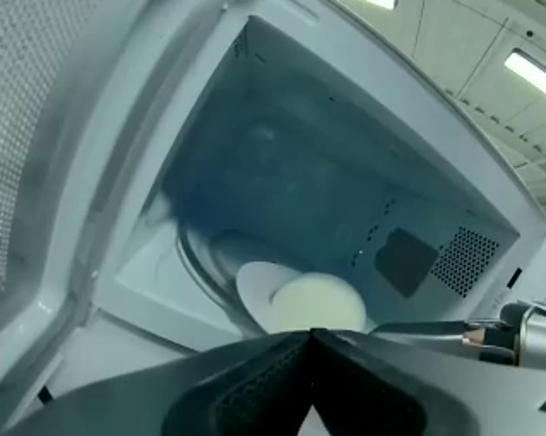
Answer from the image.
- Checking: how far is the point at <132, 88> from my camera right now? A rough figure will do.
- Approximately 9 centimeters.
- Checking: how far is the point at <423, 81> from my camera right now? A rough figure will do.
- Approximately 13 centimeters.
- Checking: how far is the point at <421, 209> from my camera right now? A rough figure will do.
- Approximately 33 centimeters.
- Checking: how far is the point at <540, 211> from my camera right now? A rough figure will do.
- Approximately 17 centimeters.
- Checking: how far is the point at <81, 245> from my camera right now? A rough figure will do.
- Approximately 11 centimeters.
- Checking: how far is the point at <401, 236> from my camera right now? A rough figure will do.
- Approximately 35 centimeters.
